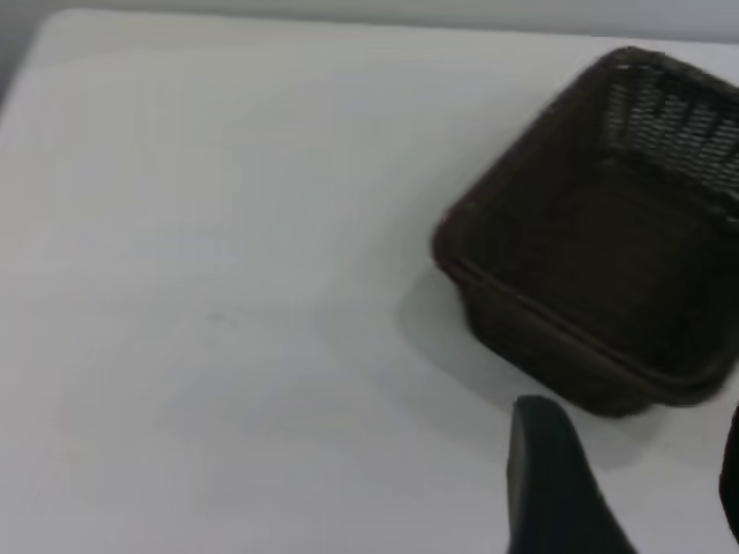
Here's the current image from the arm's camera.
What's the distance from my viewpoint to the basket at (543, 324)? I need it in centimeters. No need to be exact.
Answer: Close to 42 centimeters.
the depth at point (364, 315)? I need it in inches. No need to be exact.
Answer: 21 inches.
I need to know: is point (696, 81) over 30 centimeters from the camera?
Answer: Yes.
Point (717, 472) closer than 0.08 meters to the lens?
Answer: No.
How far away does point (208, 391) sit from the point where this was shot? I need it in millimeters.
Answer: Around 477 millimeters.
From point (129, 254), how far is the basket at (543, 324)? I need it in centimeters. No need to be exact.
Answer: Roughly 31 centimeters.
